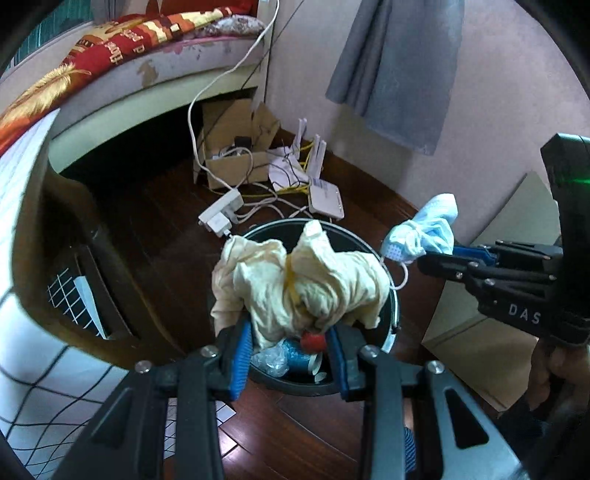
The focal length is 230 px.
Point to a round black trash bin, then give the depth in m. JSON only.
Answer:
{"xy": [391, 317], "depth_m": 0.256}

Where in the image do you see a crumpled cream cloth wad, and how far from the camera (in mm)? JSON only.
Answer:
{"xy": [298, 284], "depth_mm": 96}

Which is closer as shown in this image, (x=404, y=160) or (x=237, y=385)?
(x=237, y=385)

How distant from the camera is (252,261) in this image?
0.108m

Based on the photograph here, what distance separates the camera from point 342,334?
0.090 meters

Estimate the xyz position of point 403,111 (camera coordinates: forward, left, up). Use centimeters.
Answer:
(35.7, -24.2, 29.4)

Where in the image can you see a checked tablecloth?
(22,320)

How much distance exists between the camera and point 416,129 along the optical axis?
0.366 m

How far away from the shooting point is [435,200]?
0.475ft

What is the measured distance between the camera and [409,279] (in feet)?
1.935

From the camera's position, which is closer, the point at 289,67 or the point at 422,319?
the point at 422,319

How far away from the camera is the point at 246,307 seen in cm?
10.1

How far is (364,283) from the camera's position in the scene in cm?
9.6

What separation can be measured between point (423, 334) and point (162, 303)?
671 mm

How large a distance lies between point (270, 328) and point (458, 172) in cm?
69.3

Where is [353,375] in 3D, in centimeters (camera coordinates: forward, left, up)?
(6.8, -2.3, -4.3)

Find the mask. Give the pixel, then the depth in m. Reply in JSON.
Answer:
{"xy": [424, 232], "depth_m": 0.140}

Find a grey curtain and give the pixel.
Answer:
(398, 66)

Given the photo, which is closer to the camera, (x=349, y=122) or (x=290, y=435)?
(x=290, y=435)

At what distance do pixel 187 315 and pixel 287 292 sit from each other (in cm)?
44.3

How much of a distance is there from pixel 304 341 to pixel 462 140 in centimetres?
64.7

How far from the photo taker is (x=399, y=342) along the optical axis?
0.484 meters
